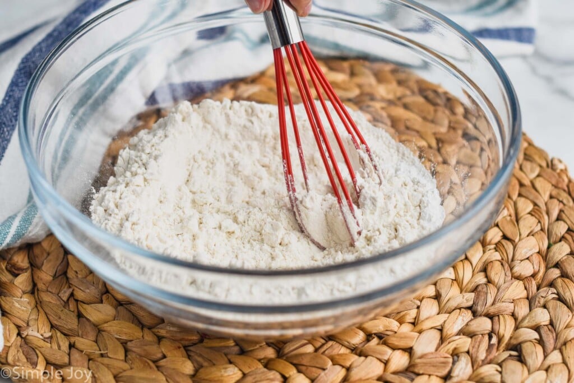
how long the white flour mound in real life
[mm] No need to be exact. Don't use digits.
Answer: One hundred seventy-five millimetres.
Please report the distance between the lens and the white flour mound. [mm] No need to be exact. Don't use digits.
Answer: Five hundred three millimetres.
